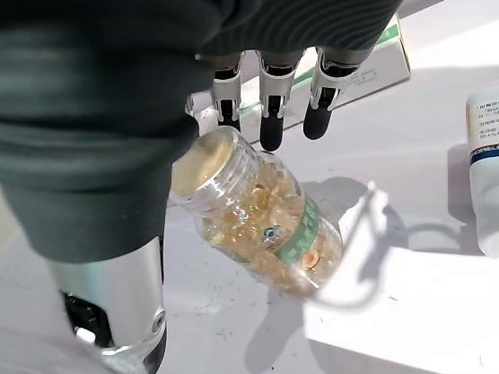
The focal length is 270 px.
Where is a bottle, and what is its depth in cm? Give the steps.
Location: (255, 215)
Edges: (217, 248), (296, 181)
Size in pixels = sqrt((296 - 217)**2 + (248 - 181)**2) = 104 px
Physical size ~ 4.9 cm
Distance from the camera = focal length * physical size / size in pixels = 270 * 4.9 / 104 = 12.7 cm
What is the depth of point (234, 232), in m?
0.123
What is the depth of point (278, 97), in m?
0.123
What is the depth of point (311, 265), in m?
0.145
